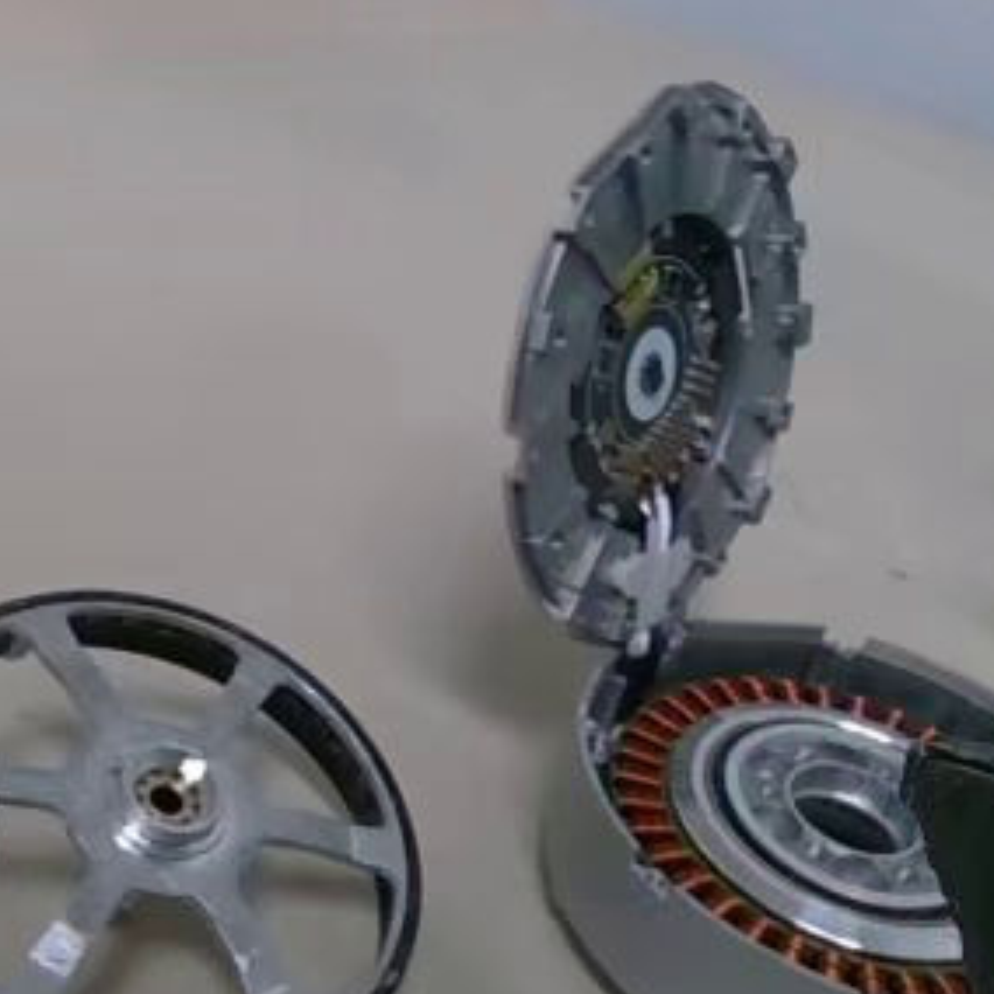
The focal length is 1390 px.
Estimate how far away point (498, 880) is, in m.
0.22
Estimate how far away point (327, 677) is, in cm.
25.2
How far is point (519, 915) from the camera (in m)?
0.22
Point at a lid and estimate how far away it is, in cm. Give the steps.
Location: (666, 323)
Edges: (590, 638), (721, 86)
Size in the image = √((721 − 590)² + (638 − 86)²) = 567 px
Actual size ≈ 8.6 cm
Distance = focal length × actual size ÷ size in the image = 1390 × 8.6 ÷ 567 = 21.1 cm
